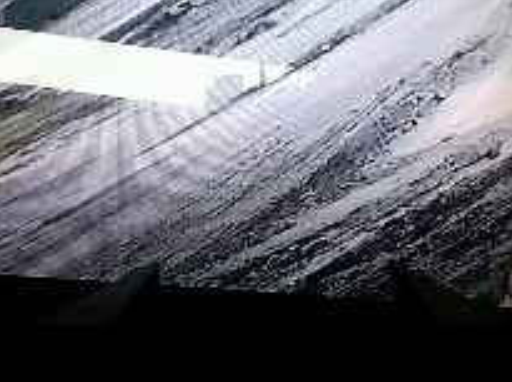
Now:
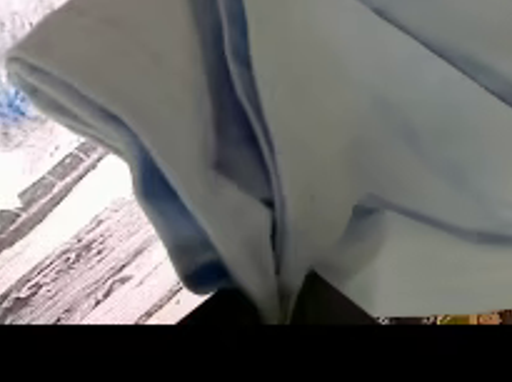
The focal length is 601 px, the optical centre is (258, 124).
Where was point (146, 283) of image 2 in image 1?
[290, 27]
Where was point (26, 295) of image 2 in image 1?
[176, 3]
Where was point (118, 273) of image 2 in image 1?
[266, 7]
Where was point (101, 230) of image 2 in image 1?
out of view
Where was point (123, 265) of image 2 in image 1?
[273, 1]
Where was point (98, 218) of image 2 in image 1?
out of view
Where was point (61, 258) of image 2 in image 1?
out of view
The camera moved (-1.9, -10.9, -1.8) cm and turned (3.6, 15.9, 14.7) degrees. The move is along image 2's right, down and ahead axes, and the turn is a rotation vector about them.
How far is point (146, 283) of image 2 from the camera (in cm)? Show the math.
Same point in image 1: (290, 27)
Lens distortion: small
Without the rotation = (290, 27) rotated by (-3.6, -15.9, -14.7) degrees = (101, 80)
Parallax in y = 80 − 283 = -203 px
Pixels from centre = 80 − 124 = -44 px
Depth = (focal length × move down − pixels from centre × move ahead) / parallax = (601 × (-10.9) − (-44) × (-1.8)) / (-203) = (-6550.9 − 79.2) / (-203) = -6630.1 / (-203) = 32.7 cm
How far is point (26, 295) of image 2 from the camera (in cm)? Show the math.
Same point in image 1: (176, 3)
Lens distortion: small
Without the rotation = (176, 3) rotated by (-3.6, -15.9, -14.7) degrees = (-28, 82)
Parallax in y = 82 − 295 = -213 px
Pixels from centre = 82 − 124 = -42 px
Depth = (focal length × move down − pixels from centre × move ahead) / parallax = (601 × (-10.9) − (-42) × (-1.8)) / (-213) = (-6550.9 − 75.6) / (-213) = -6626.5 / (-213) = 31.1 cm
